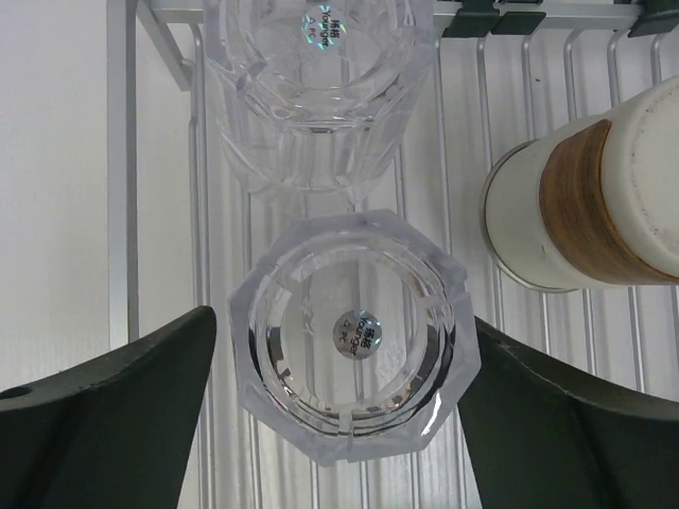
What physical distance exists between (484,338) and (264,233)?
15.3 centimetres

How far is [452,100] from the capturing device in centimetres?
25.0

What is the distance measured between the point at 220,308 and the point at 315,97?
152mm

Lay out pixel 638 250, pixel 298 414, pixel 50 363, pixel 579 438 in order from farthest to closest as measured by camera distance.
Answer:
pixel 50 363 → pixel 638 250 → pixel 298 414 → pixel 579 438

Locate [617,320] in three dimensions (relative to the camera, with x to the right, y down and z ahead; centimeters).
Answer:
(17.0, 3.8, 25.1)

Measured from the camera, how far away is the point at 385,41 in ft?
0.382

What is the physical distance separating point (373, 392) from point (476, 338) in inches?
1.24

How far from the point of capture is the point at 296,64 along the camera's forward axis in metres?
0.113

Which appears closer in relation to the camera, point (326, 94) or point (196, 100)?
point (326, 94)

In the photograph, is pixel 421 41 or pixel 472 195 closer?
pixel 421 41

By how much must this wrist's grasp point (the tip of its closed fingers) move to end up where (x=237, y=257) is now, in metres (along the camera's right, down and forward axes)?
(-0.054, -0.021, 0.086)

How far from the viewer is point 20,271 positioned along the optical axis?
227 millimetres

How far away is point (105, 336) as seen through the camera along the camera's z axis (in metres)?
0.228

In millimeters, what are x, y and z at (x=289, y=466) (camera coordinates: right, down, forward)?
(-28, 117, 232)

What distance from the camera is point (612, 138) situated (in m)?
0.126

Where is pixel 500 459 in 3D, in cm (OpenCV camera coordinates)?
(3.8, 4.7, 9.6)

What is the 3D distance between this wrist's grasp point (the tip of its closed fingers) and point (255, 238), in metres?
0.103

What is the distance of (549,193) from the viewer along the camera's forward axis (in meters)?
0.153

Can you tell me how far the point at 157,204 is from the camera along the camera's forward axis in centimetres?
23.4

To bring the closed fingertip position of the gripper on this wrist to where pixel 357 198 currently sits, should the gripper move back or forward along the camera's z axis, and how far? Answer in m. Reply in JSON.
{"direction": "forward", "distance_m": 0.090}

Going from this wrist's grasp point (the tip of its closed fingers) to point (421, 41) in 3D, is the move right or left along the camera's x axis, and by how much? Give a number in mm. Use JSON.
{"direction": "right", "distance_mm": 27}

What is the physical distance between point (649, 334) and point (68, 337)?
1.117 ft

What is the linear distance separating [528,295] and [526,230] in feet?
0.300

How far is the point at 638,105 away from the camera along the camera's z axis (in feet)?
0.409

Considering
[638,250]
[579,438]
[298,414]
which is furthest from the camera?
[638,250]

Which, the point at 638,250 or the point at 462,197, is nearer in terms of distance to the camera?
the point at 638,250

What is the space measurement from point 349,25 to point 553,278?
13.2 centimetres
